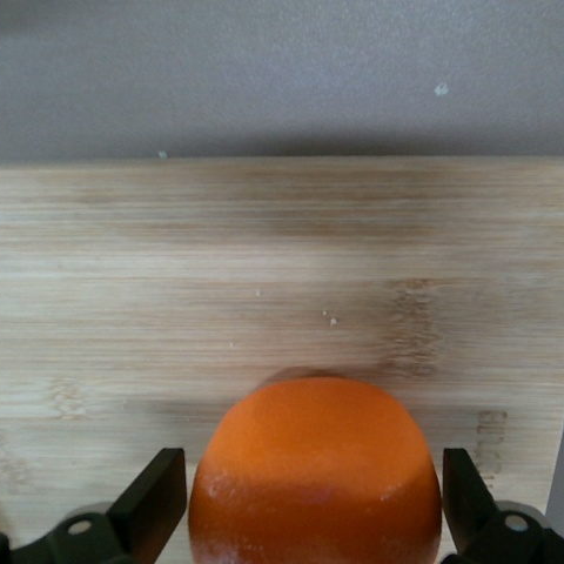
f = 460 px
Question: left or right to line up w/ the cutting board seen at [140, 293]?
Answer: Left

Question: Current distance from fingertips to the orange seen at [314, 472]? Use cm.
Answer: 4.9 cm

